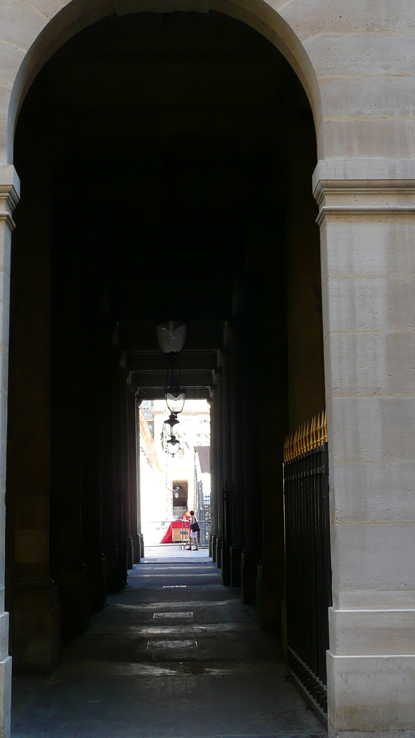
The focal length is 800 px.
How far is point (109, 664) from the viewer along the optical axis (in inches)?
365

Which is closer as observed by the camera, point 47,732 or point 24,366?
point 47,732

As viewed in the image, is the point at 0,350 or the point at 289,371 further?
the point at 289,371

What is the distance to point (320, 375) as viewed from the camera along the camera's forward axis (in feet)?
31.8

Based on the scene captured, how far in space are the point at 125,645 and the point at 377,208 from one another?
6834mm

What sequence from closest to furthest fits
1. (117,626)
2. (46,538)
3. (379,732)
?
(379,732) < (46,538) < (117,626)

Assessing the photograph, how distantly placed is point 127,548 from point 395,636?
18.9m

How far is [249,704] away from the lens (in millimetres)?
7357

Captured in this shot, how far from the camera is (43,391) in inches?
385

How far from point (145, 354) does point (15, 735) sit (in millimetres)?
19239

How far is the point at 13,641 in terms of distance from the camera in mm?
8995

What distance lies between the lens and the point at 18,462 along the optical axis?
9706 millimetres

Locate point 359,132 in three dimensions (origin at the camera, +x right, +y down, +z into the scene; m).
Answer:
(1.23, -1.91, 6.69)

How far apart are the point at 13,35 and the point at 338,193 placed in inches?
118

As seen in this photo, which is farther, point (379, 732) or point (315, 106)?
point (315, 106)

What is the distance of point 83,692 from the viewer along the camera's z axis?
311 inches

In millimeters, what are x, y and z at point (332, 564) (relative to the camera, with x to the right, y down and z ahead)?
(979, 1529, 6280)

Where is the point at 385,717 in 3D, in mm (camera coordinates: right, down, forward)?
(1310, 2572, 5885)

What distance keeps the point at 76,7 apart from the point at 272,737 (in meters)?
6.29

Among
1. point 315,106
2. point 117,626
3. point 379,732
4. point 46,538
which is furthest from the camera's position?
point 117,626

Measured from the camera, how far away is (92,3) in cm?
716

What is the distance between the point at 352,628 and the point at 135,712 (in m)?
2.32

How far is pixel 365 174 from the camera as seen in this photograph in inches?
258
